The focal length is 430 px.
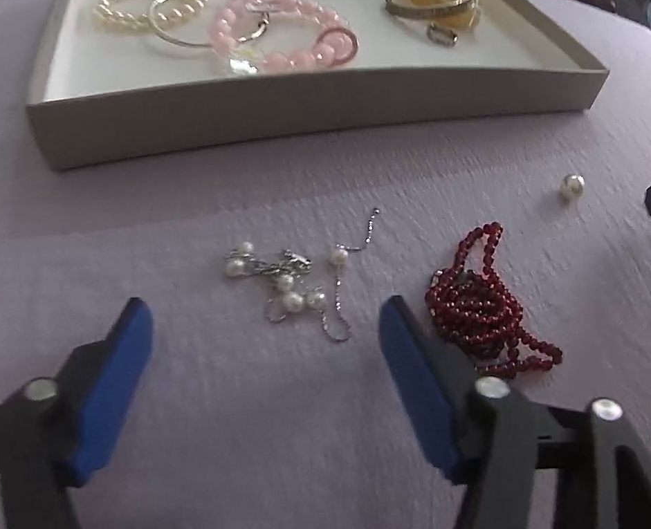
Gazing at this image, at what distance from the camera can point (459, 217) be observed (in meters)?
0.171

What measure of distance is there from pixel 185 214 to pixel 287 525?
110 mm

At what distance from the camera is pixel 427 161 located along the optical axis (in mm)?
185

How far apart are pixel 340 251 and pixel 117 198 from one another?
8.5cm

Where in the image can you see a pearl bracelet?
(131, 2)

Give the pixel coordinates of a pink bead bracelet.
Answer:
(277,40)

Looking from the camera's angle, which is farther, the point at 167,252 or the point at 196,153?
the point at 196,153

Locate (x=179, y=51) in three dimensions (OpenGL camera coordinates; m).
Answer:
(-0.076, 0.112, -0.195)

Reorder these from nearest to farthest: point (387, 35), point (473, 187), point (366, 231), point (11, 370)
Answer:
point (11, 370)
point (366, 231)
point (473, 187)
point (387, 35)

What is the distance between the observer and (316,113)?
16.7 cm

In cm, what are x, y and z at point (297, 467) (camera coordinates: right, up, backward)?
(-0.6, -5.8, -11.2)

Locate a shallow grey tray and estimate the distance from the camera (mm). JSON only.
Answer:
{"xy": [311, 109], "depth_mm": 164}

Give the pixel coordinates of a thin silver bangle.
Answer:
(200, 26)

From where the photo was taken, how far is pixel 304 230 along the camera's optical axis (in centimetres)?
15.4

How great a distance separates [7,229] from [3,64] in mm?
130

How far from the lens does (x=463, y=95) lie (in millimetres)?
188

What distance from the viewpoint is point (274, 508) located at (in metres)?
0.104

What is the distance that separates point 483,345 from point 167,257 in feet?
0.362

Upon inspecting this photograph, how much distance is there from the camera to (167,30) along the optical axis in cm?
20.3

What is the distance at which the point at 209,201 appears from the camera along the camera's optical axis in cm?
15.2

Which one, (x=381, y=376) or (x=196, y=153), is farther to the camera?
(x=196, y=153)
